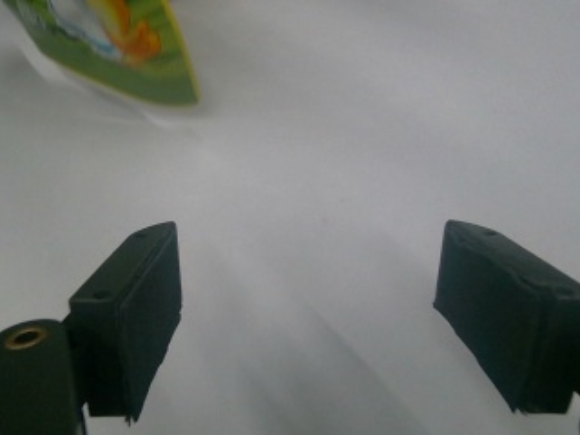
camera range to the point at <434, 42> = 24.0 cm
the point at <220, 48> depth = 23.4 cm
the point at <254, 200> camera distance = 16.7 cm
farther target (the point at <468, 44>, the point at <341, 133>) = The point at <468, 44>
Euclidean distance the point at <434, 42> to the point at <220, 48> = 12.9 cm
